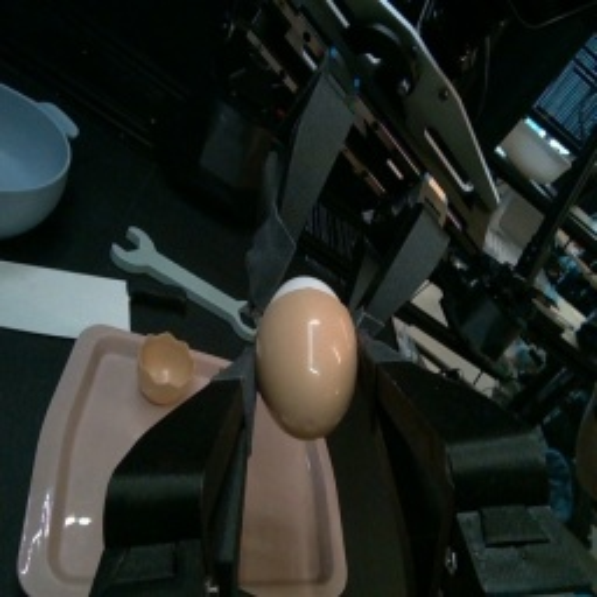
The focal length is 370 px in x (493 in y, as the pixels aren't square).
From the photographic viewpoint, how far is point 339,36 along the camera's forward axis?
0.15m

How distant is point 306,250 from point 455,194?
0.40m

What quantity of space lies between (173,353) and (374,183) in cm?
19.4

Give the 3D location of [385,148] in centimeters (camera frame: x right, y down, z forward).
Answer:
(4.1, -5.5, 17.3)

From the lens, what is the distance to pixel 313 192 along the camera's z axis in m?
0.16

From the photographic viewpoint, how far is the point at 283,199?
0.515 feet

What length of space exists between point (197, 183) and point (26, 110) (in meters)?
0.18

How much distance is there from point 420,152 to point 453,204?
0.03 m

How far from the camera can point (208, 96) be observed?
478 millimetres

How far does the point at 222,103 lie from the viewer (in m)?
0.47

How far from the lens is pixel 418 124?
0.544 ft

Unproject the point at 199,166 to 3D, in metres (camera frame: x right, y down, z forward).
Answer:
(-0.130, -0.131, 0.473)

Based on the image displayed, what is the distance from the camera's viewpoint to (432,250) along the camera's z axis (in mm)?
166

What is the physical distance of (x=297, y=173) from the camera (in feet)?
0.51

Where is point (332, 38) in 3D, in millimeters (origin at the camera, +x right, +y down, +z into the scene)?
(14, -84, 154)

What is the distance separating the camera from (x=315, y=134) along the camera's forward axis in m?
0.15

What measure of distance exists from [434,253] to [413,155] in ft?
0.12

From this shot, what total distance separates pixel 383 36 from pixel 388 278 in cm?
7.6
